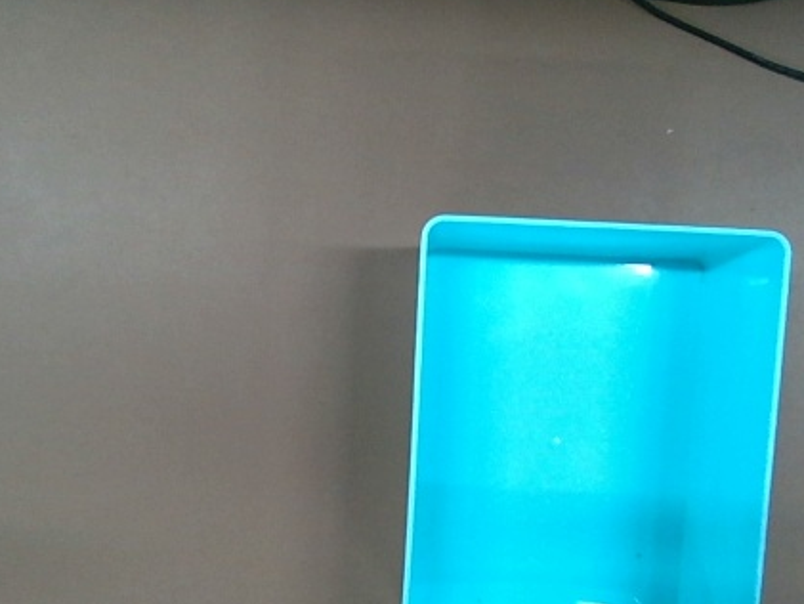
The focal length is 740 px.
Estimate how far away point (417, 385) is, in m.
0.523
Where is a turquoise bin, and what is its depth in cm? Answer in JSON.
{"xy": [602, 358], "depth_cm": 58.2}
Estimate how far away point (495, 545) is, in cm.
59.3
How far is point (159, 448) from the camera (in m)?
0.593
